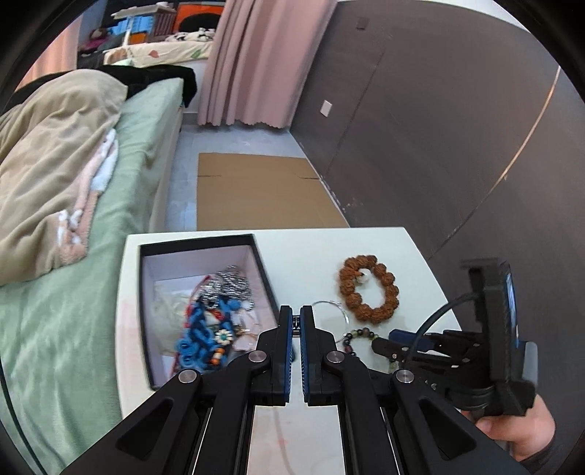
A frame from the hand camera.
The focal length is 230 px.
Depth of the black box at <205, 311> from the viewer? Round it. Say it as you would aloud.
Seven inches
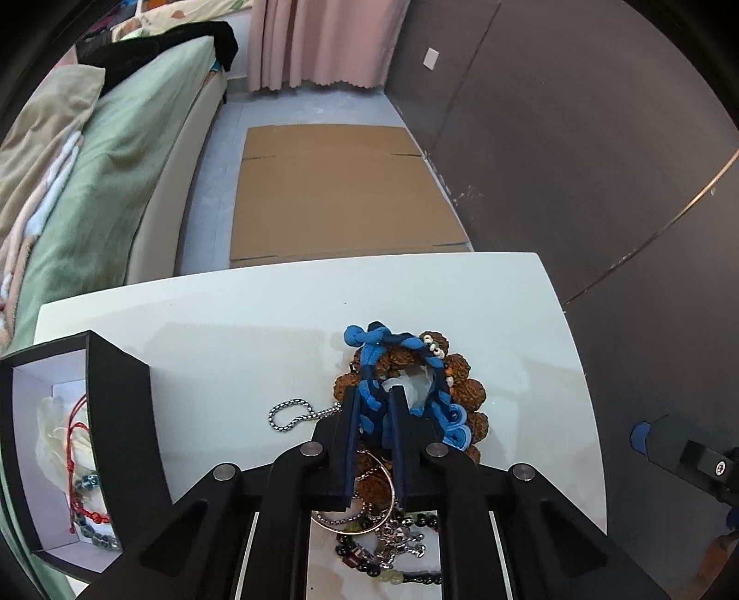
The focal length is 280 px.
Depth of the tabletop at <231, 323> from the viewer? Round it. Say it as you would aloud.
Six inches
